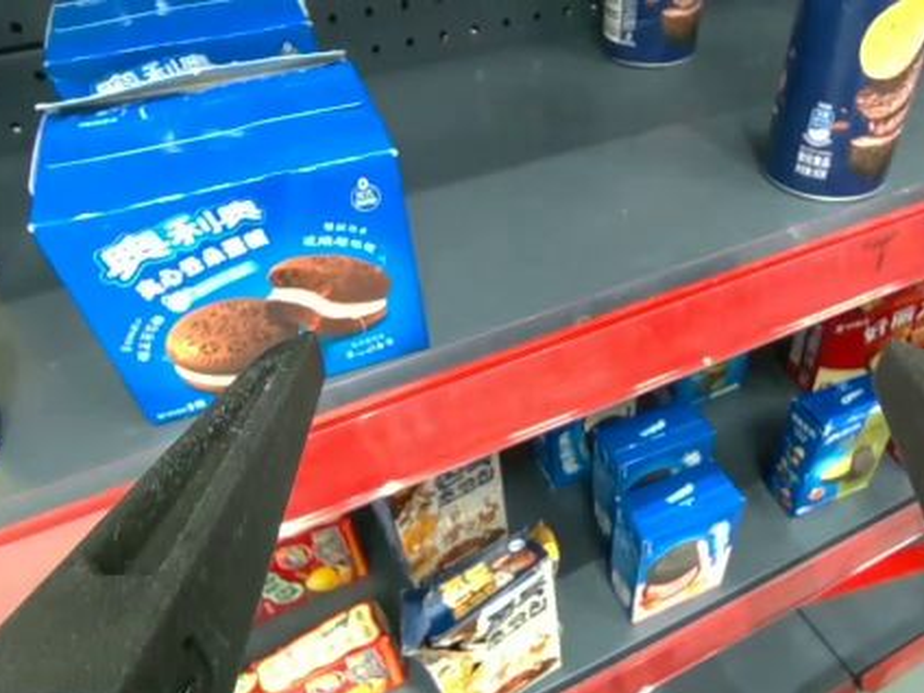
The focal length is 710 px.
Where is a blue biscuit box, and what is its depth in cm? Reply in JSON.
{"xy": [835, 428], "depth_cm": 63.6}
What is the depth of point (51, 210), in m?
0.21
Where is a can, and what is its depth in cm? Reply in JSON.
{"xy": [855, 57], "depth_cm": 31.4}
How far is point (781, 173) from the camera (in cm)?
36.7
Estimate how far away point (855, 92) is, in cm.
32.4
